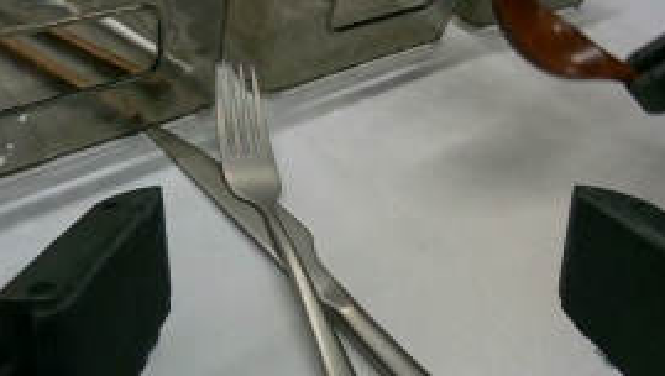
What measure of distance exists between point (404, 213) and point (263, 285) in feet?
0.244

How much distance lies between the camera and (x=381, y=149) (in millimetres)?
264

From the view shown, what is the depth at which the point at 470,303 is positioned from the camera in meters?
0.214

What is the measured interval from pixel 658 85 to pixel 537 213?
0.080 metres

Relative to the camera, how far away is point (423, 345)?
0.196 meters

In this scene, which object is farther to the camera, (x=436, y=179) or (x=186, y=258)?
(x=436, y=179)

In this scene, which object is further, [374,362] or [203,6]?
[203,6]

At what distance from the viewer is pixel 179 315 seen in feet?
0.596

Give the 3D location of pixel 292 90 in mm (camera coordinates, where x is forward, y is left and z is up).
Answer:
(278, 21, 51)

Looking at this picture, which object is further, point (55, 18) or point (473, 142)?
point (473, 142)

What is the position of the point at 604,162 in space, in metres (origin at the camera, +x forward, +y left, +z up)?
(0.301, -0.152, 0.015)

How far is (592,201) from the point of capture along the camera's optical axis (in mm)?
89

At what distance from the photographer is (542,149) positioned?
29.6cm

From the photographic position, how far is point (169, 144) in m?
0.231

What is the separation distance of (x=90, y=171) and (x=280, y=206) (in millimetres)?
78

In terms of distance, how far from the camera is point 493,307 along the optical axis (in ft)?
0.705

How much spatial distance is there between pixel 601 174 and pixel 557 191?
0.129 ft

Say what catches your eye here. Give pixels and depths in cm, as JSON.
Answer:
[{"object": "fork", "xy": [248, 142], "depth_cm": 23.8}]
